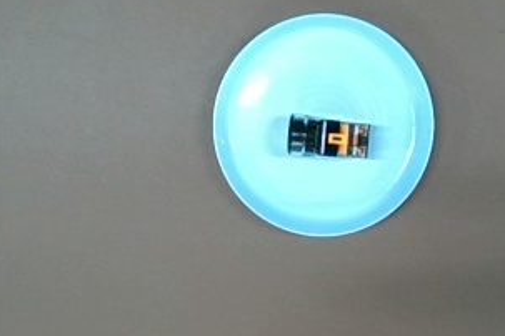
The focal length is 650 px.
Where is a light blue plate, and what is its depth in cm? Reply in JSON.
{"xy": [317, 65], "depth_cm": 54.8}
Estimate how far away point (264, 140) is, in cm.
55.9
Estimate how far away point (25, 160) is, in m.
0.568
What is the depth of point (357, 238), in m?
0.577
